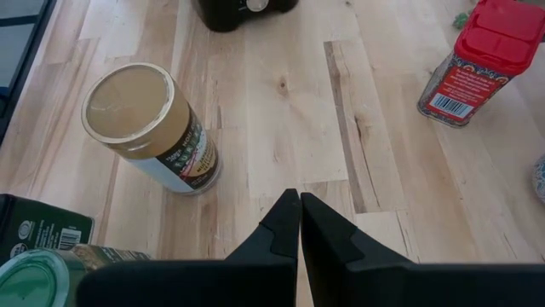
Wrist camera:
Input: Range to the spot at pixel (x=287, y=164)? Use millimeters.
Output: The camera is 257mm from the spot at pixel (x=287, y=164).
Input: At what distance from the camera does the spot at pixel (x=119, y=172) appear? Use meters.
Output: Its depth is about 0.270m.
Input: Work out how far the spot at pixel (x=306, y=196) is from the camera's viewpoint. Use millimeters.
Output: Close to 101mm.
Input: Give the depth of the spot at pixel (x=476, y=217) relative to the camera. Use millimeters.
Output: It's about 221mm away.
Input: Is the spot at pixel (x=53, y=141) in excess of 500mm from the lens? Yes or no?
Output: no
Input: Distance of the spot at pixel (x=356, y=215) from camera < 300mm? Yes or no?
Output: yes
